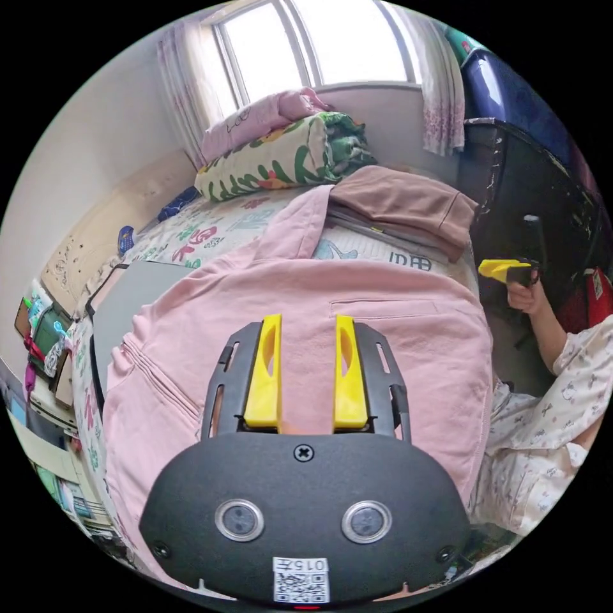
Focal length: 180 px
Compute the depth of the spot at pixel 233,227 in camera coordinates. Around 611 mm.
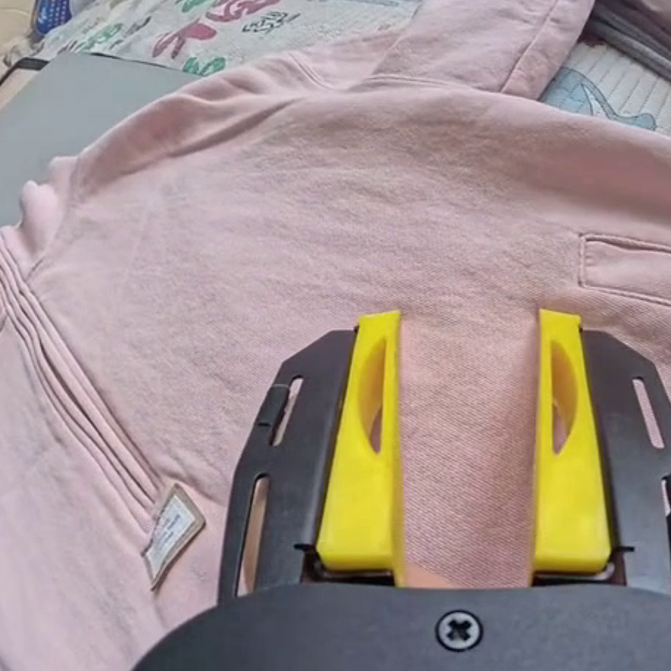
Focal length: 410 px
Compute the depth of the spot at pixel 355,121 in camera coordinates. Around 271 mm.
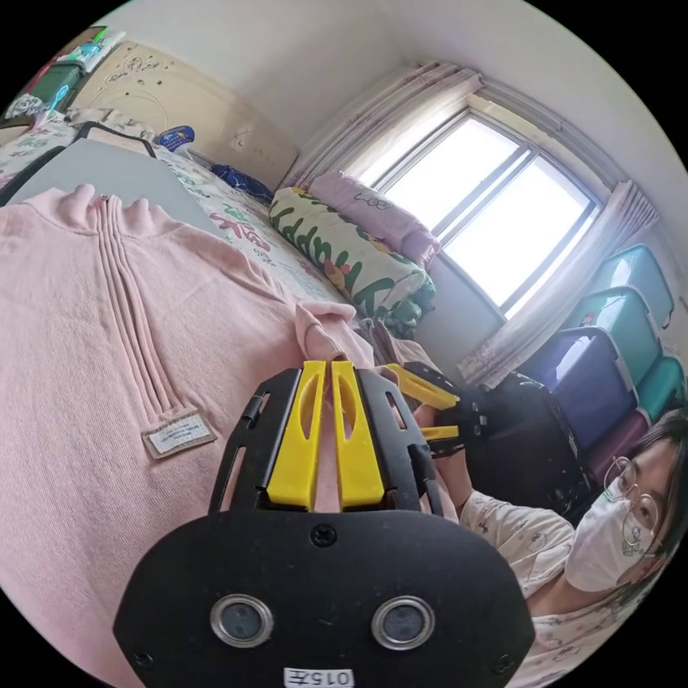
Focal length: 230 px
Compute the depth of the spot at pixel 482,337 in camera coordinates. Around 1371 mm.
